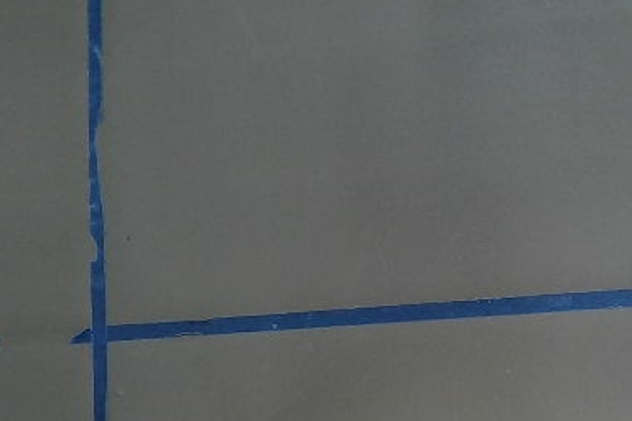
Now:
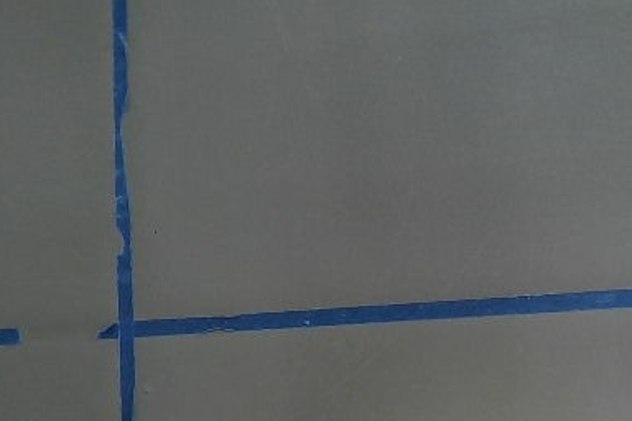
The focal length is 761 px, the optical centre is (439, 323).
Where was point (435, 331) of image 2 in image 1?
[398, 334]
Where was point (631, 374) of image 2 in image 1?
[588, 374]
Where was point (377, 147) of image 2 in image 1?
[343, 155]
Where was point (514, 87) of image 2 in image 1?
[474, 97]
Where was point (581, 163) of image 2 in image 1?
[539, 170]
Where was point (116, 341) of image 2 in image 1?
[89, 345]
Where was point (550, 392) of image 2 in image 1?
[510, 392]
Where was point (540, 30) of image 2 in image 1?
[499, 42]
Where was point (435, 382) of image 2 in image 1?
[398, 383]
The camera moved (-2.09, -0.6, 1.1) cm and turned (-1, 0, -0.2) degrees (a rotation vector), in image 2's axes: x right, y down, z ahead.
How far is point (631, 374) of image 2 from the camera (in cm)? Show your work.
Match in image 1: (588, 374)
Lens distortion: small
Without the rotation = (588, 374) rotated by (1, 0, 0.2) degrees = (588, 361)
Parallax in x = 588 - 631 = -43 px
Pixels from centre = 588 - 439 = 149 px
Depth = (focal length * move right - pixels from centre * move ahead) / parallax = (761 * (-2.09) - 149 * 1.1) / (-43) = (-1590.49 - 163.9) / (-43) = -1754.39 / (-43) = 40.8 cm
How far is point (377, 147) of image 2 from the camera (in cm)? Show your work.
Match in image 1: (343, 155)
Lens distortion: small
Without the rotation = (343, 155) rotated by (1, 0, 0.2) degrees = (343, 141)
Parallax in x = 343 - 377 = -34 px
Pixels from centre = 343 - 439 = -96 px
Depth = (focal length * move right - pixels from centre * move ahead) / parallax = (761 * (-2.09) - (-96) * 1.1) / (-34) = (-1590.49 - (-105.6)) / (-34) = -1484.89 / (-34) = 43.7 cm
